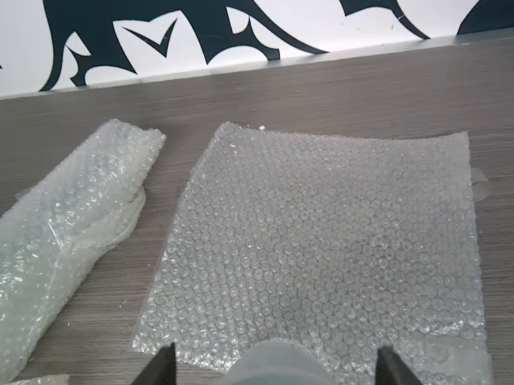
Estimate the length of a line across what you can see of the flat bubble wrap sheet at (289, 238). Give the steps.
Actual size ≈ 31.4 cm
Endpoints: (175, 209), (482, 289)
Apparent size = √((482 - 175)² + (289 - 209)²) = 317 px
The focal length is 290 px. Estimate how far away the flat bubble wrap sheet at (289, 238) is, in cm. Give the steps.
Distance = focal length · actual size / apparent size = 290 · 31.4 / 317 = 28.7 cm
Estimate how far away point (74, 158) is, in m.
0.296
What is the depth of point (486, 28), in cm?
42.4
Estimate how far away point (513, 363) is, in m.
0.228
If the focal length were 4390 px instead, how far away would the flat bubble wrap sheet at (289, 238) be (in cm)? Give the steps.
Distance = focal length · actual size / apparent size = 4390 · 31.4 / 317 = 434.8 cm
